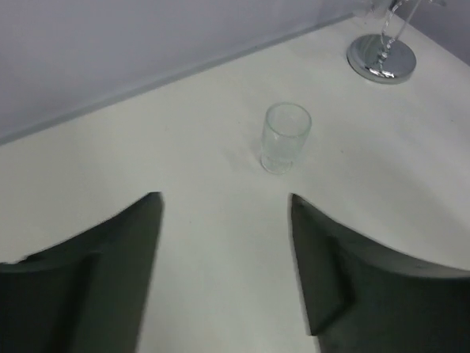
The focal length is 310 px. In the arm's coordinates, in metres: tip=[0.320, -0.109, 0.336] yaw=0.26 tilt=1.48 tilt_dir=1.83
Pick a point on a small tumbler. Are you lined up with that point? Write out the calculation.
Small tumbler: pixel (288, 123)
Where the gripper would land if lowered vertically: (227, 316)
Gap right in the picture ≈ 0.099 m
Gap up in the picture ≈ 0.268 m
Picture right, in the arm's axes = (cos(yaw), sin(yaw)) = (cos(0.26), sin(0.26)) = (0.966, 0.257)
Picture up, in the arm's axes = (-sin(yaw), cos(yaw)) = (-0.257, 0.966)
Move = gap right × picture right + gap up × picture up = 0.099 × (0.966, 0.257) + 0.268 × (-0.257, 0.966) = (0.027, 0.284) m
Goal = tip + move = (0.320, -0.109) + (0.027, 0.284) = (0.347, 0.175) m
Distance to move = √(0.027² + 0.284²) = 0.285 m
Lined up (within 0.02 m)? 0.285 ≥ 0.02, so no
